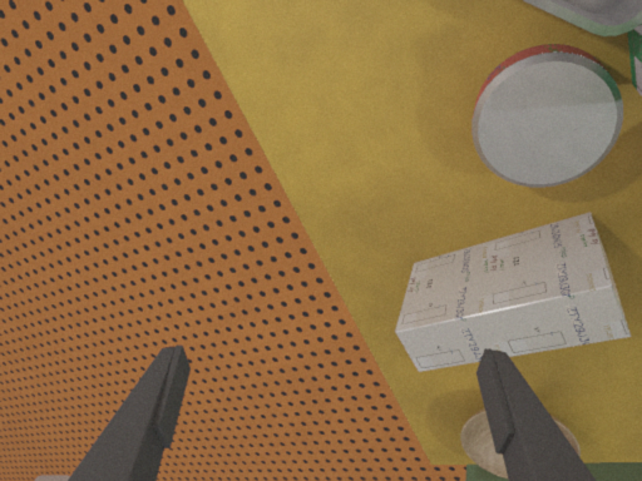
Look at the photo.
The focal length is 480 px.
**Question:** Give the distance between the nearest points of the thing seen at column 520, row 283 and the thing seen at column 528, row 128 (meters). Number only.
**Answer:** 0.04

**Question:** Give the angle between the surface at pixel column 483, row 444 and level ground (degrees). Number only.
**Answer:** 46

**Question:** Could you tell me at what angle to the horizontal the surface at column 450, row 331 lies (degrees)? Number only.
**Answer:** 0

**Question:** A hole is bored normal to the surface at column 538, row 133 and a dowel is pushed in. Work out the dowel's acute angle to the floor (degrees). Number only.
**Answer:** 90

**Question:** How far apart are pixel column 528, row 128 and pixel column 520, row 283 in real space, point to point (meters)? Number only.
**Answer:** 0.10

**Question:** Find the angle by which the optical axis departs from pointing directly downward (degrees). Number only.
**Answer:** 37

